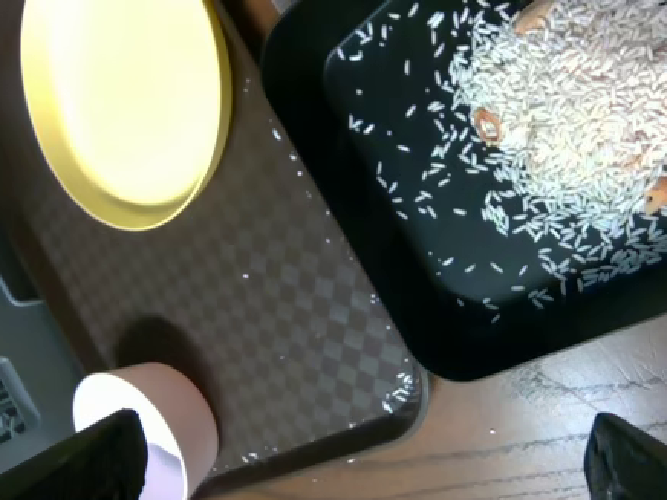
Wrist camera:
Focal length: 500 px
Input: Which is the closer of the brown tray @ <227, 295> and the yellow plate @ <124, 58> to the gripper's fingertips?
Output: the brown tray
Input: Is it necessary for the black tray @ <467, 346> to move right to become aligned with the motionless gripper?
Output: no
Input: Does the black tray @ <467, 346> need to move down or up in the image so that it reaches the yellow plate @ <124, 58>?
Output: up
